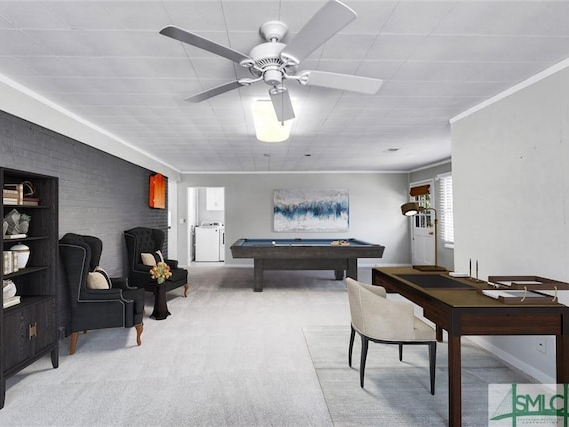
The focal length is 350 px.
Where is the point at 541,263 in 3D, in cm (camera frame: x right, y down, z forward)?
(198, 39, 277)

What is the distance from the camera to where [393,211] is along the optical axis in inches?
334

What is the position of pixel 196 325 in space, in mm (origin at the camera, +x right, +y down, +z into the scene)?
(-1001, 1270, 3919)

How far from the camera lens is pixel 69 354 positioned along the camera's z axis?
3103 millimetres

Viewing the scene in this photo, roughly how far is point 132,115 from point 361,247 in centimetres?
378

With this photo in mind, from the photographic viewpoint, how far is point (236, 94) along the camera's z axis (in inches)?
122

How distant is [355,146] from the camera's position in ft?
17.8

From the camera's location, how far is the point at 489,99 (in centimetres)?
328

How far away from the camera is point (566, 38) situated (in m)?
2.18

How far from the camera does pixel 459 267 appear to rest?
3807mm

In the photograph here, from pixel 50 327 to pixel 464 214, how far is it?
4.00 meters

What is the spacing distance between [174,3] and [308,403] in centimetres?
251

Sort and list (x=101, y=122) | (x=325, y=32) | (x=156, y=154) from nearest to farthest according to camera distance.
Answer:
1. (x=325, y=32)
2. (x=101, y=122)
3. (x=156, y=154)

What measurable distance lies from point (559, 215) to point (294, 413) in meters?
2.33

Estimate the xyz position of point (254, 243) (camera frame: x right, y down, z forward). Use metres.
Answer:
(-0.58, 0.57, 6.62)

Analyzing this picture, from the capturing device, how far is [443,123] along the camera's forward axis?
13.6 ft

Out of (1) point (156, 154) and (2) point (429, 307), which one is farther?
(1) point (156, 154)

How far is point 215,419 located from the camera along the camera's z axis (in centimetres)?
214

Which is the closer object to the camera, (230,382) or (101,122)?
(230,382)

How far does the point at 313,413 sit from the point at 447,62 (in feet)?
8.28

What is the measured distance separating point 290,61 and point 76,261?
267cm

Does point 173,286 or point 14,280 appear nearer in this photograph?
point 14,280

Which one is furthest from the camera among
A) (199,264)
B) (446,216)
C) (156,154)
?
(199,264)
